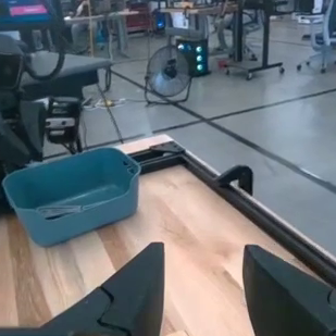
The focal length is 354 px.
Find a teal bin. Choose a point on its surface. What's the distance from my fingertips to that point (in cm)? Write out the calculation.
Where the fingertips would meet: pixel (206, 259), depth ~ 10.9 cm
Teal bin: pixel (73, 195), depth ~ 64.8 cm
Forward = object depth - fingertip depth = 64.8 - 10.9 = 53.9 cm
Right of the fingertips ~ -19.1 cm
Down from the fingertips ~ -2.6 cm
Straight-line distance = sqrt(forward**2 + right**2 + down**2) = sqrt(53.9**2 + (-19.1)**2 + (-2.6)**2) = 57.2 cm
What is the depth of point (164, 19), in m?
5.235
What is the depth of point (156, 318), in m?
0.087
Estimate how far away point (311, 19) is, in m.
5.691
